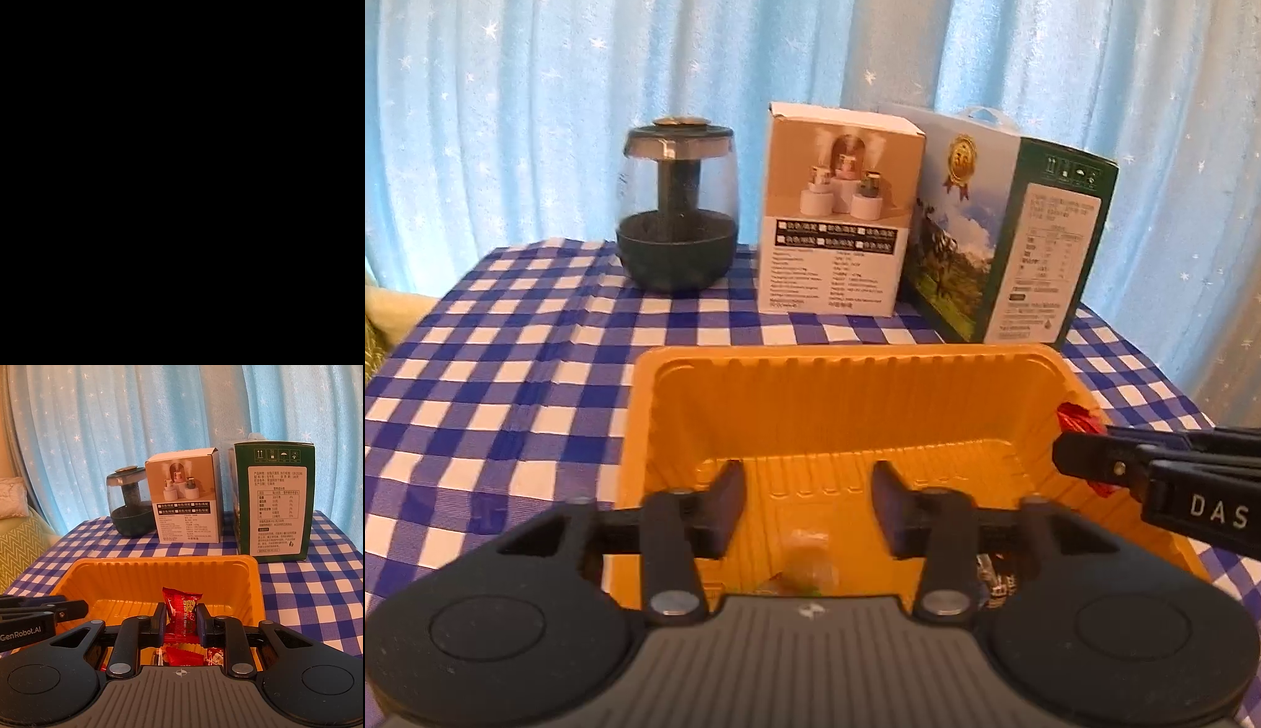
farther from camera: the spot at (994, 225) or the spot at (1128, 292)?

The spot at (1128, 292)

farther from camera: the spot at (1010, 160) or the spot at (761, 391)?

The spot at (1010, 160)

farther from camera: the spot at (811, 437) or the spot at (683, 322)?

The spot at (683, 322)

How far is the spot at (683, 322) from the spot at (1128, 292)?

0.782 metres

